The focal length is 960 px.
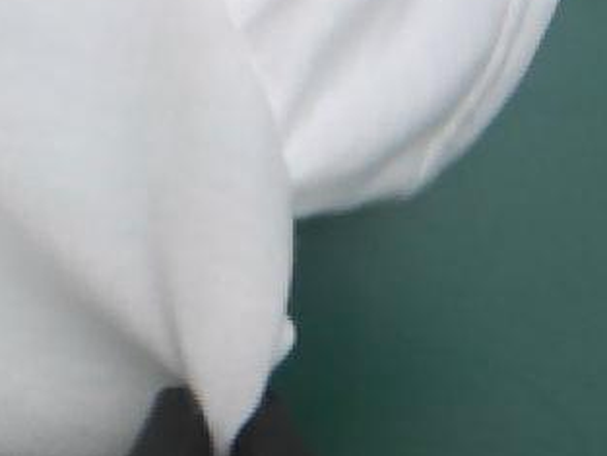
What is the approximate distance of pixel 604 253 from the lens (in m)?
0.238

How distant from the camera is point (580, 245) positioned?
9.37 inches

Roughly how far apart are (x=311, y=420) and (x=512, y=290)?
58 mm

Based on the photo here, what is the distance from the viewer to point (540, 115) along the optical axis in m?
0.236

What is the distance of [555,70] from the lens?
236 millimetres

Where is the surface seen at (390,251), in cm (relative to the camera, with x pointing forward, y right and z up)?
(23.7, 2.1, -0.6)

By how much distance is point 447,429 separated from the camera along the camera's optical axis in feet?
0.785

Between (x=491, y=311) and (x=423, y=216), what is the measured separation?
2.8 centimetres

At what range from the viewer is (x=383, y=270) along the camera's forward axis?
0.778ft

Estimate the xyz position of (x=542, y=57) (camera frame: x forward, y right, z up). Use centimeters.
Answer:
(23.6, 5.7, 4.1)

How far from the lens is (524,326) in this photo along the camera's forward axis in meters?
0.239

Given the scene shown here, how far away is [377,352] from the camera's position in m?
0.238

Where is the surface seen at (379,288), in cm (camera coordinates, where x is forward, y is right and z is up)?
(23.7, 1.8, -1.5)

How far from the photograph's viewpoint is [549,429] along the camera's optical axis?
24.0 centimetres

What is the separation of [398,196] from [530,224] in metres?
0.032
